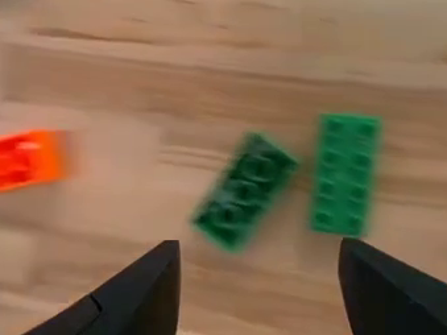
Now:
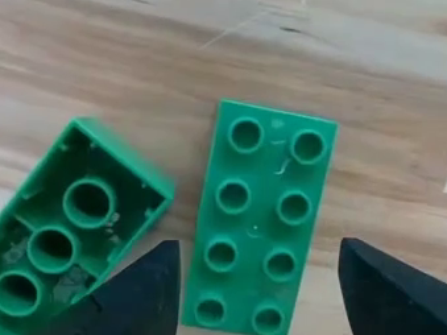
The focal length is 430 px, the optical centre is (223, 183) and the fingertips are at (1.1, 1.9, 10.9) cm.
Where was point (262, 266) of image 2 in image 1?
[348, 194]
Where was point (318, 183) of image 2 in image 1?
[372, 148]
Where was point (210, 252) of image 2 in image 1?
[321, 188]
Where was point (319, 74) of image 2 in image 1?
[373, 94]
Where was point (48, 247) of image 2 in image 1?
[240, 193]
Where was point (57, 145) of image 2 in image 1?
[238, 146]
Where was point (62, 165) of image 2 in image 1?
[243, 155]
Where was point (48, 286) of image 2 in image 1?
[242, 212]
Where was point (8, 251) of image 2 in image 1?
[220, 198]
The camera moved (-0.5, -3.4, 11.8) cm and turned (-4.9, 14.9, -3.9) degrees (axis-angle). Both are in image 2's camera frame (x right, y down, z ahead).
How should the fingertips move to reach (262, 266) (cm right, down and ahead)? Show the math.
Same point in image 1: (348, 194)
Lens distortion: small
Corrected for the turn = (348, 194) rotated by (4.9, -14.9, 3.9) degrees = (233, 162)
Parallax in y = 162 - 266 = -104 px
Pixels from centre = 162 - 183 = -21 px
Depth = (focal length * move down - pixels from centre * move ahead) / parallax = (430 * (-3.4) - (-21) * 11.8) / (-104) = (-1462 - (-247.8)) / (-104) = -1214.2 / (-104) = 11.7 cm
Right of the camera = (x - centre x) * depth / focal length = (262 - 223) * 11.7 / 430 = 1.1 cm
Down from the camera = (y - centre y) * depth / focal length = (266 - 183) * 11.7 / 430 = 2.3 cm
Offset = (right, down, depth) - fingertips = (1.1, 2.3, 11.7) - (1.1, 1.9, 10.9) = (0.0, 0.4, 0.8) cm
Between the fingers? maybe
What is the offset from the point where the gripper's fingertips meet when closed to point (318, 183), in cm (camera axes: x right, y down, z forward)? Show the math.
Same point in image 1: (372, 148)
Lens distortion: small
Corrected for the turn = (372, 148) rotated by (4.9, -14.9, 3.9) degrees = (259, 119)
Parallax in y = 119 - 183 = -64 px
Pixels from centre = 119 - 183 = -64 px
Depth = (focal length * move down - pixels from centre * move ahead) / parallax = (430 * (-3.4) - (-64) * 11.8) / (-64) = (-1462 - (-755.2)) / (-64) = -706.8 / (-64) = 11.0 cm
Right of the camera = (x - centre x) * depth / focal length = (318 - 223) * 11.0 / 430 = 2.4 cm
Down from the camera = (y - centre y) * depth / focal length = (183 - 183) * 11.0 / 430 = 0.0 cm
Offset = (right, down, depth) - fingertips = (2.4, 0.0, 11.0) - (1.1, 1.9, 10.9) = (1.3, -1.9, 0.1) cm
Between the fingers? maybe
